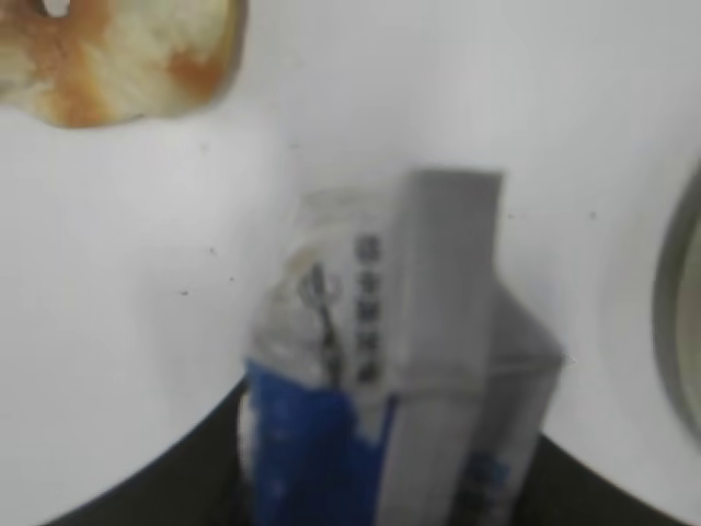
depth of point column 342, row 82
Tell me briefly.
Estimated at 17.3 cm.
How far do you reckon point column 608, row 49 is from point column 612, row 316? Tell me briefly.
Around 9.5 cm, point to point.
From the camera, how far is point column 159, row 477? Answer in a sentence.
I'd estimate 7.2 cm.
